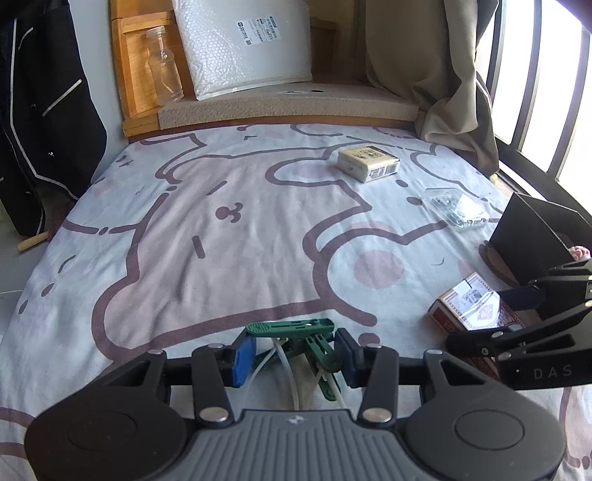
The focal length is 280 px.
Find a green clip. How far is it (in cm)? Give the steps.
Location: (292, 329)
Edges: (247, 332), (334, 327)
Apparent size = sqrt((334 - 247)**2 + (332 - 327)**2) = 87 px
Physical size ~ 4.6 cm
Distance from the camera = focal length * physical size / apparent size = 280 * 4.6 / 87 = 14.8 cm
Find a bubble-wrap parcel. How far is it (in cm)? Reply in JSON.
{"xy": [237, 44], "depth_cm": 45.4}
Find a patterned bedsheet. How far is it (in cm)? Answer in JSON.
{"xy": [204, 234], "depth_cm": 24.8}
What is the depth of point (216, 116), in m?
0.461
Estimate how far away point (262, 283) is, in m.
0.209
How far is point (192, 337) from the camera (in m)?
0.174
